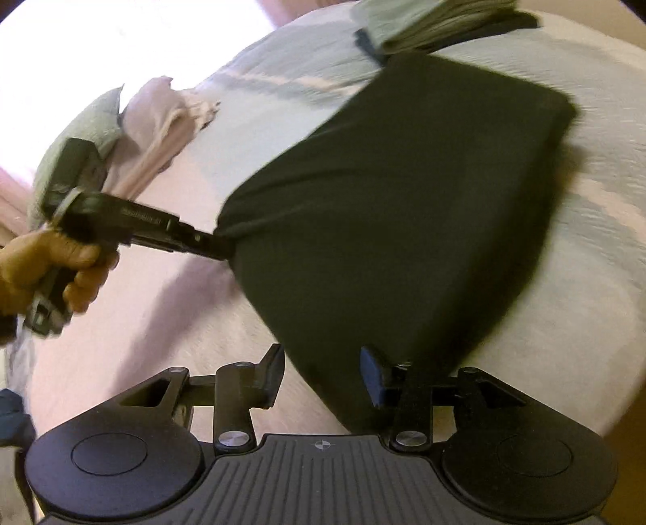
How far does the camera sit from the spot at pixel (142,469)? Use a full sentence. The distance from the camera to the spot at pixel (142,469) is 0.042 meters.
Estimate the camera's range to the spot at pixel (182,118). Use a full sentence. The spot at pixel (182,118) is at a depth of 0.607 meters.
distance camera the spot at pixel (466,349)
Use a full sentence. From the viewpoint of this photo, the spot at pixel (466,349) is 0.165 meters away.
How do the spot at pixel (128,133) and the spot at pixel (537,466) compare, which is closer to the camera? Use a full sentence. Of the spot at pixel (128,133) and the spot at pixel (537,466), the one in front from the camera's view is the spot at pixel (537,466).
